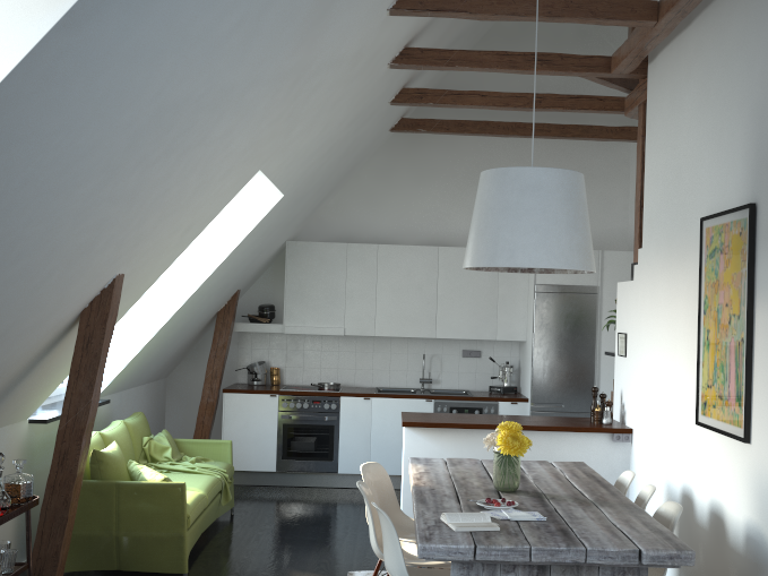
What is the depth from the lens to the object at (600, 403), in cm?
766.5
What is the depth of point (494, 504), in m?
4.829
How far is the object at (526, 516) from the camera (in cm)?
464.8
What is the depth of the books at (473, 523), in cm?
443.1
